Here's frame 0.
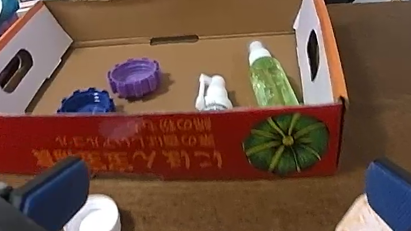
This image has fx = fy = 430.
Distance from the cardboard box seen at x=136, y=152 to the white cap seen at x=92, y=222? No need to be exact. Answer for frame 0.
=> 6 cm
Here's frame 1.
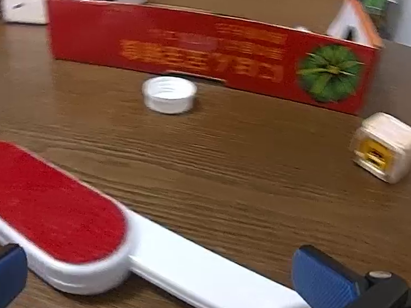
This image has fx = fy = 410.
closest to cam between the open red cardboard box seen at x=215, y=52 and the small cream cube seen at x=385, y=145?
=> the small cream cube
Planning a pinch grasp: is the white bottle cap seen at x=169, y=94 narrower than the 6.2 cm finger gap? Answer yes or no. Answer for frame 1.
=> yes
